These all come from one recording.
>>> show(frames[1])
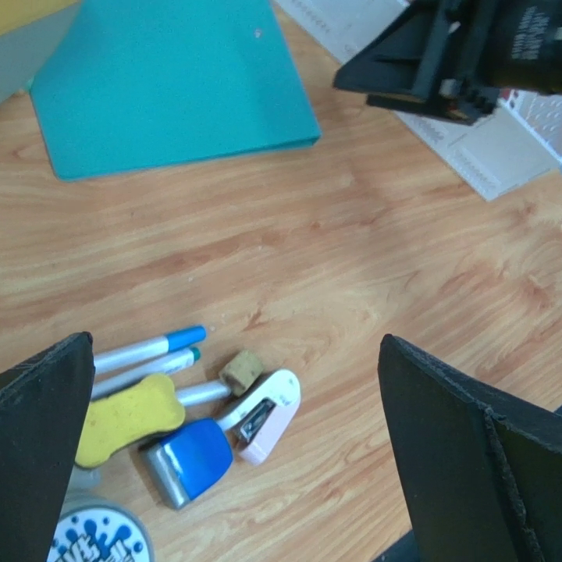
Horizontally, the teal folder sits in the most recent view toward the left.
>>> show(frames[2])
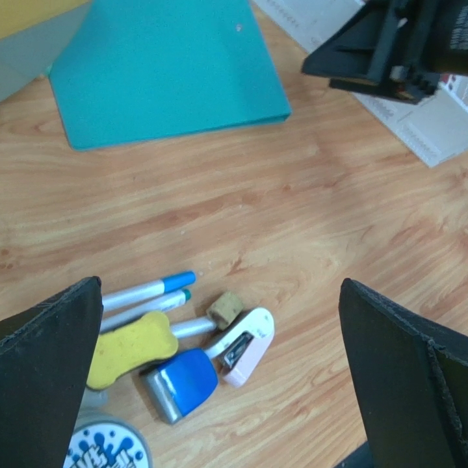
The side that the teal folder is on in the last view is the left.
